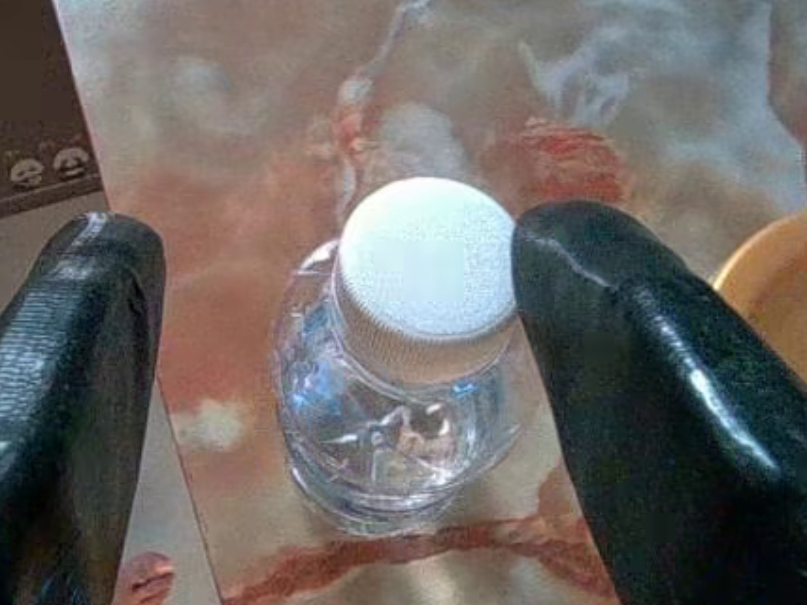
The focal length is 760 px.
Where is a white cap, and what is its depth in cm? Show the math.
Position in the image: (423, 281)
Opposite edges: (424, 178), (424, 383)
Apparent span = 383 − 178 = 205 px
Real span ≈ 3.0 cm
Distance from the camera = focal length × real span ÷ apparent span = 760 × 3.0 ÷ 205 = 11.1 cm
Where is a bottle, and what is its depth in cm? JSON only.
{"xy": [398, 366], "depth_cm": 11.0}
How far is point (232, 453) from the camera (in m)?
0.227
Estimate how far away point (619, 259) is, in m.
0.081
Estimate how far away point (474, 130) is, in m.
0.283
